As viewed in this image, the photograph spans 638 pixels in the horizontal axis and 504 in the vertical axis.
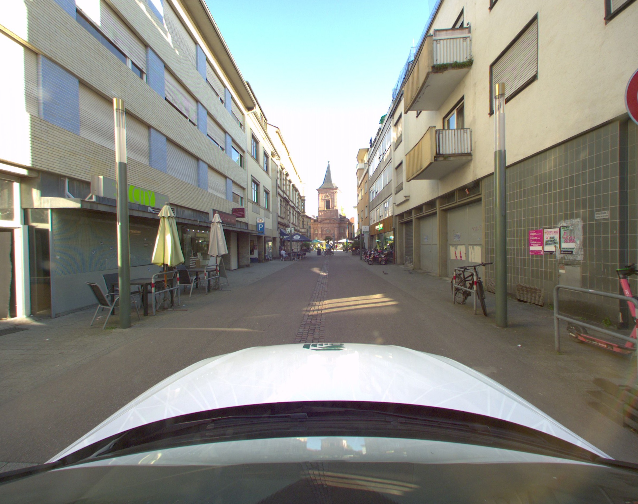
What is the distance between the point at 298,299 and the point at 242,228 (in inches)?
401

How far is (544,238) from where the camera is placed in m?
5.90

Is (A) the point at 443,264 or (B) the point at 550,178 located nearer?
(B) the point at 550,178

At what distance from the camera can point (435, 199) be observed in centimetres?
1214

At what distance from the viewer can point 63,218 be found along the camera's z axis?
5.89m

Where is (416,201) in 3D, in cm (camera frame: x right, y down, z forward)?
(558, -288, 1437)

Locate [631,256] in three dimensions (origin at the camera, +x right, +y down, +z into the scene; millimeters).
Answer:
(5369, 72, 4301)

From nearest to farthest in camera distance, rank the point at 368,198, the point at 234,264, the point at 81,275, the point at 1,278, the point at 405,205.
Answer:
the point at 1,278
the point at 81,275
the point at 405,205
the point at 234,264
the point at 368,198

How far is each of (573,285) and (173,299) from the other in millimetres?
7946

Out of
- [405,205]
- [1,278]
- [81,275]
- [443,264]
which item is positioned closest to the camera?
[1,278]

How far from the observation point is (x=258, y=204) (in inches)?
891

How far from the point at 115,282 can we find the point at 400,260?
16.9 m

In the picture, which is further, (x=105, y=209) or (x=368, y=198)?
(x=368, y=198)

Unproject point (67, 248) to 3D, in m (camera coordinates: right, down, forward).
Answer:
(-5.96, -0.09, 6.00)

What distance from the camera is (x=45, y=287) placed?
18.9ft

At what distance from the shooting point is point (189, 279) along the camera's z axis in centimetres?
805

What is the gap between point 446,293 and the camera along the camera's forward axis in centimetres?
797

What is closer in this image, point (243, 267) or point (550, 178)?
point (550, 178)

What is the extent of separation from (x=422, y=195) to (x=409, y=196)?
7.29ft

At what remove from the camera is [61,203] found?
5.63 metres

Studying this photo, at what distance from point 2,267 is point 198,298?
401cm

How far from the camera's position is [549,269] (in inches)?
228

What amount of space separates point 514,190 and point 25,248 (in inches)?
470
